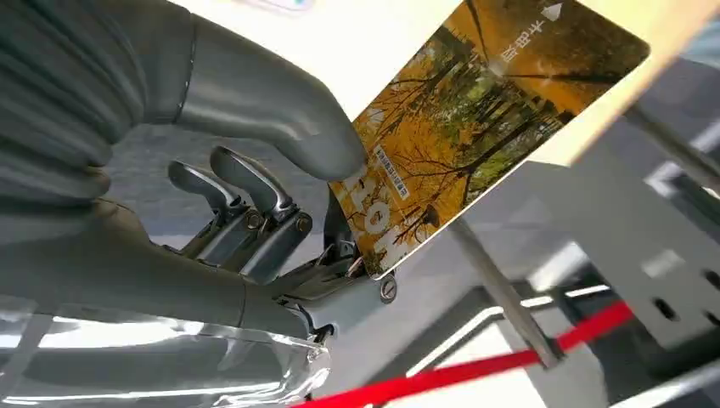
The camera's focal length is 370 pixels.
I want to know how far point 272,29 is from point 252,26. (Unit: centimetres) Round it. About 1 centimetre, straight-line.
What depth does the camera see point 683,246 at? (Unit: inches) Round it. Roughly 29 inches from the viewpoint.
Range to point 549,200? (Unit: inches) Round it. The camera is 37 inches from point 549,200.
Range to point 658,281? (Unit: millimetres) 737 millimetres.
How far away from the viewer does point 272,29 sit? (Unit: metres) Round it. Point 272,29 sits about 0.20 metres away.
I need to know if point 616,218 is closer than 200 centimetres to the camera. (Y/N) Y
